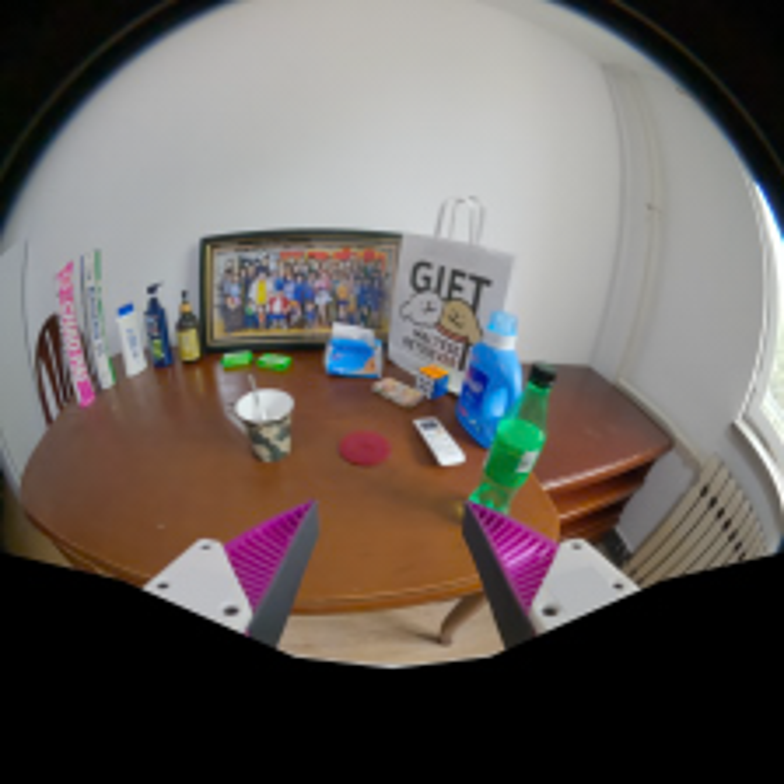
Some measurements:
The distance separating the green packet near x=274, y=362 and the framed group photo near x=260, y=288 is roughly 0.23 m.
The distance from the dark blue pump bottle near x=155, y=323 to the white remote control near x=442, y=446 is 0.80 m.
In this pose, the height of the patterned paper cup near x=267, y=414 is 0.09 m.
